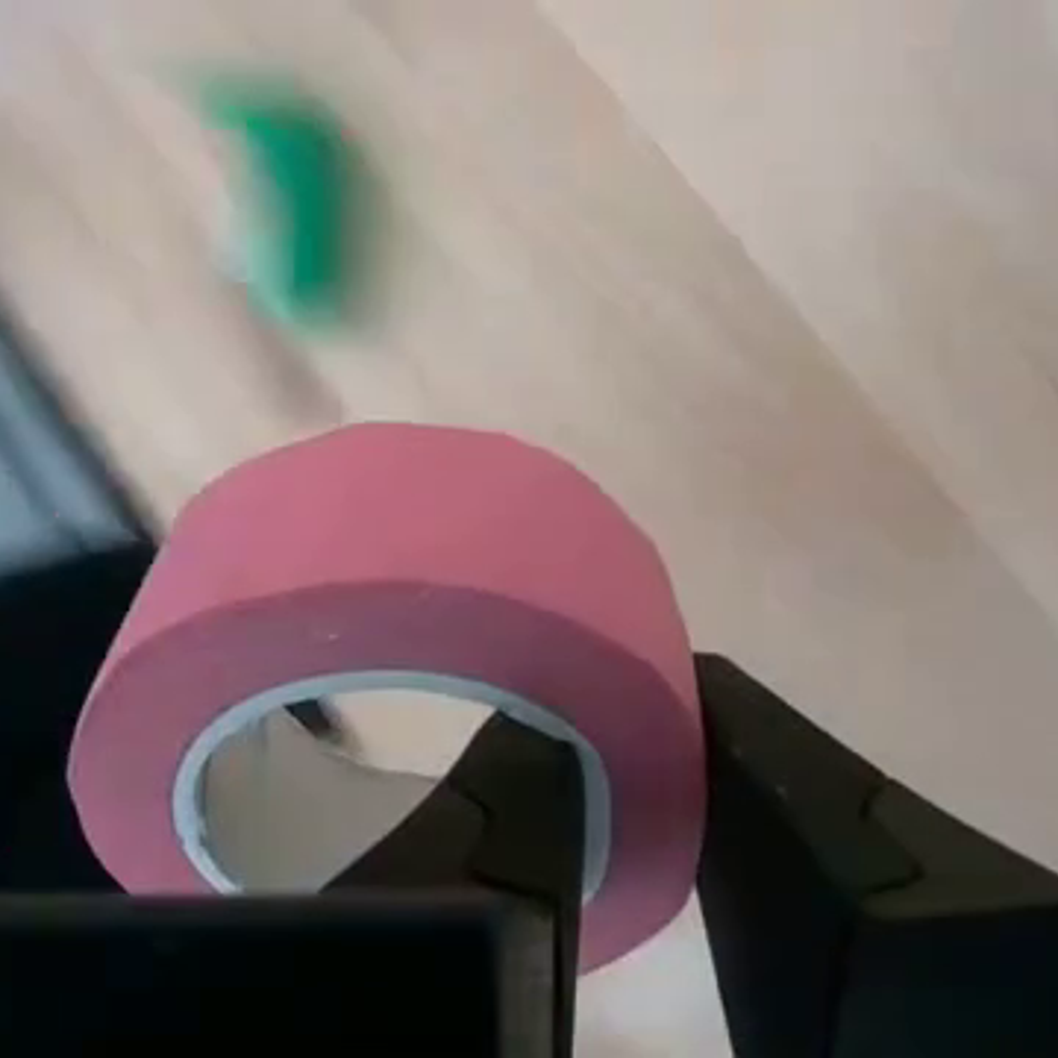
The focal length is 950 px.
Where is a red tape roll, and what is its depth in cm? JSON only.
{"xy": [401, 556], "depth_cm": 7.6}
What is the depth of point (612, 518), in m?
0.095
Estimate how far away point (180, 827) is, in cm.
8.9
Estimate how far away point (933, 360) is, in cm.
13.9
